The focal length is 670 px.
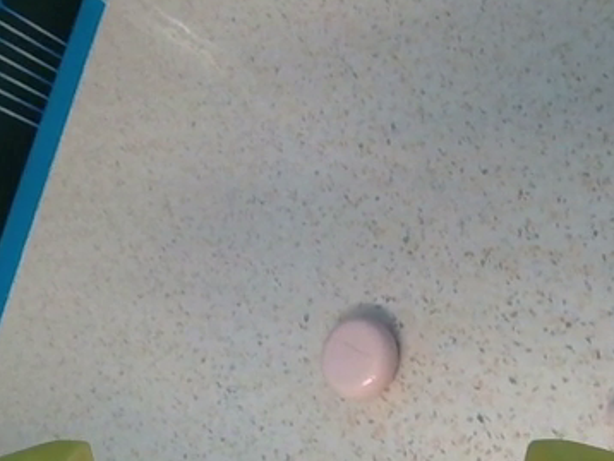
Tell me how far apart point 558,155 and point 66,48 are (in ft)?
2.130

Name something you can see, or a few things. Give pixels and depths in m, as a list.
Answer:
- closed pink round case (362,359): 0.389 m
- speckled table (467,64): 0.438 m

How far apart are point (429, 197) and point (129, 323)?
28.0 centimetres

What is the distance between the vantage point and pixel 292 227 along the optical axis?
48.3 centimetres

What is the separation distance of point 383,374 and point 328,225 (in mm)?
120

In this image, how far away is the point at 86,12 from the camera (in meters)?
0.832

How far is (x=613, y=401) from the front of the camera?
1.055ft

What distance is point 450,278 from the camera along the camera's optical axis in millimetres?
395

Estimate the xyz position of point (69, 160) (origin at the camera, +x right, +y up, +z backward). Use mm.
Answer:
(-252, 75, -708)

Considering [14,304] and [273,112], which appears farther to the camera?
[14,304]

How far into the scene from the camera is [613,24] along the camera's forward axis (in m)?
0.386

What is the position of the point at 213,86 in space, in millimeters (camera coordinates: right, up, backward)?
(-83, 129, -597)

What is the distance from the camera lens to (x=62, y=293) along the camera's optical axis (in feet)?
2.078

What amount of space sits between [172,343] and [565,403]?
0.972ft

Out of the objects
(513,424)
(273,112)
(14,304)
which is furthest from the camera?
(14,304)

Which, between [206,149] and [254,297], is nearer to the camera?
[254,297]

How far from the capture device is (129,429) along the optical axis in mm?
515

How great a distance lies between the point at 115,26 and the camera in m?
0.744
